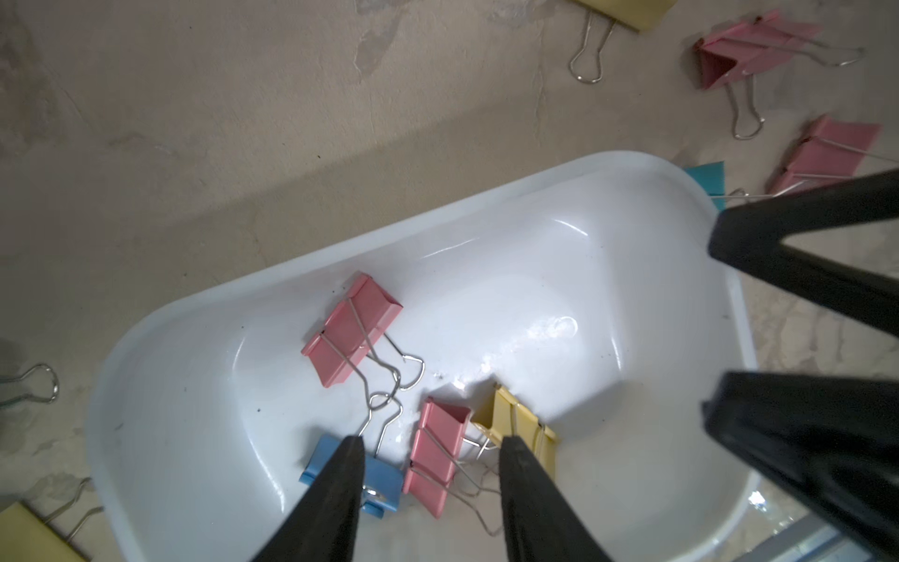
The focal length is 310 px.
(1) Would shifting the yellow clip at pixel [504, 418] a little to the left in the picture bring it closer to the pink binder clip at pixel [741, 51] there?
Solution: no
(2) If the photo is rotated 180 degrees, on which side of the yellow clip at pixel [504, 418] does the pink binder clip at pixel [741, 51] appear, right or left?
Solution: left
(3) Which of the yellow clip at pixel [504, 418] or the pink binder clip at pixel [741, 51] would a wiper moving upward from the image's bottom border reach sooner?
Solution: the yellow clip
